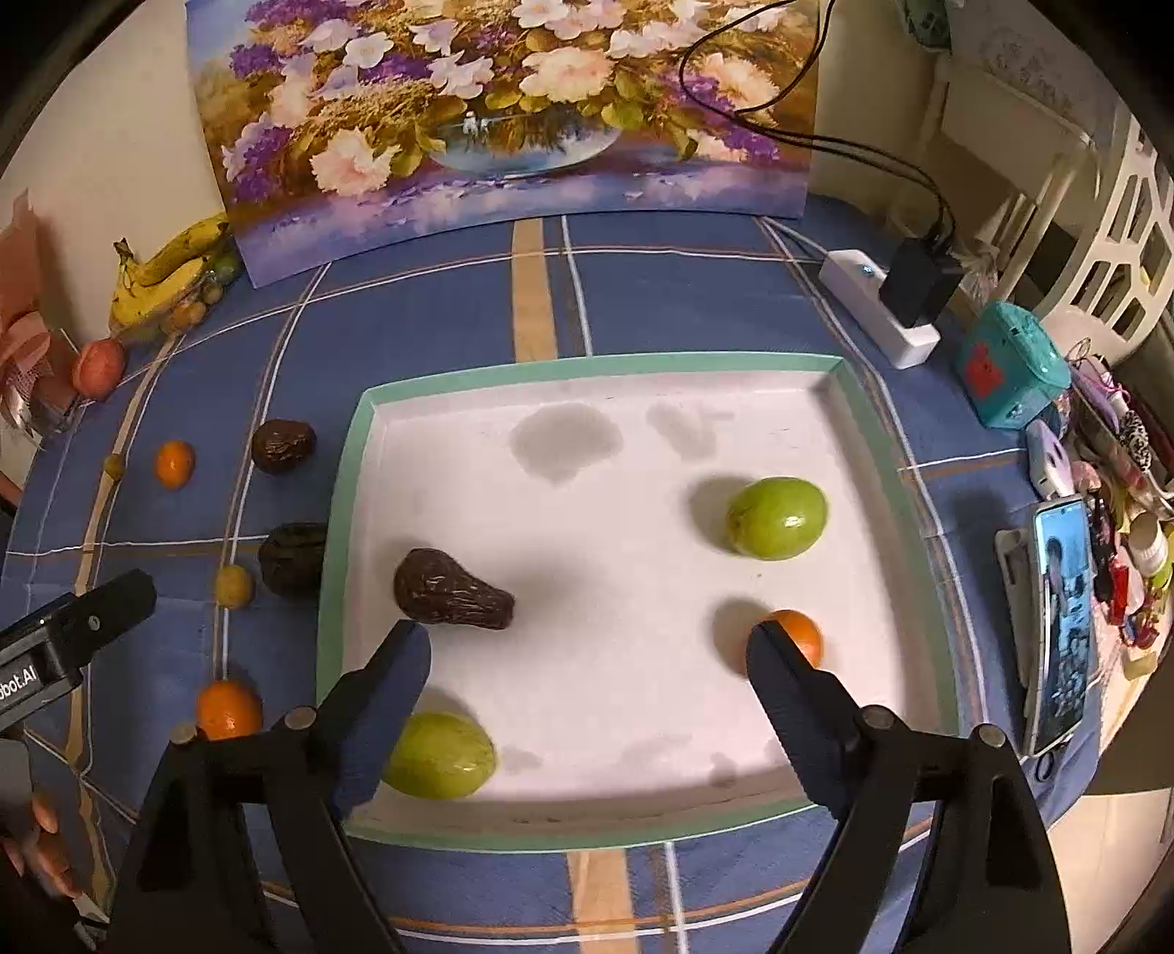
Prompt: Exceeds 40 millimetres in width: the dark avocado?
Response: No.

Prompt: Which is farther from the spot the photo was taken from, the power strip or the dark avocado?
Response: The power strip.

